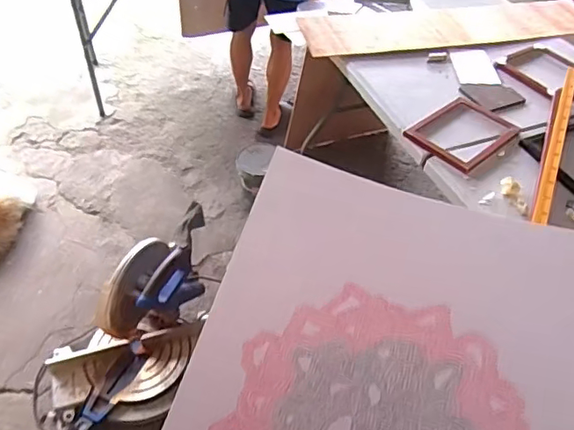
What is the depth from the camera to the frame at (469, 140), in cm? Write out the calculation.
Edges: (403, 135), (520, 129)
Physical size across the line of sight ≈ 27.5 cm
Size in pixels = √((520 - 403)² + (135 - 129)²) = 117 px
Focal length ≈ 530 px
Distance from the camera = focal length × physical size / size in pixels = 530 × 27.5 / 117 = 124.6 cm
